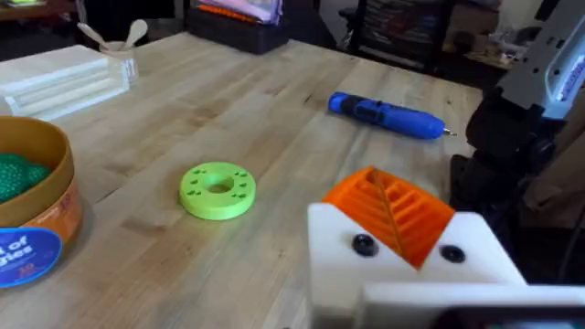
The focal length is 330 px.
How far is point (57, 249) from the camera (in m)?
0.294
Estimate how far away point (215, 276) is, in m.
0.323
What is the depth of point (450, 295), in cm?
8.3
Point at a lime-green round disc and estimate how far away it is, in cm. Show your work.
Pixel: (218, 184)
Edges: (179, 191), (255, 191)
Apparent size = 255 − 179 = 76 px
Actual size ≈ 8.7 cm
Distance from the camera = focal length × actual size / apparent size = 330 × 8.7 / 76 = 37.8 cm
